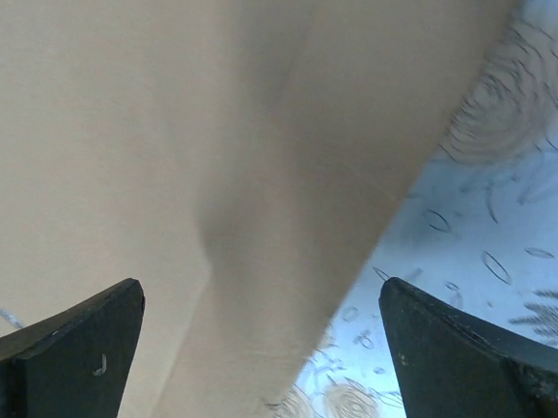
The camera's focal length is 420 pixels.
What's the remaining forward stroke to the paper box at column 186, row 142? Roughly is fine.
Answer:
I'd say 7 cm.
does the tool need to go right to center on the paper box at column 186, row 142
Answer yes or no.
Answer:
No
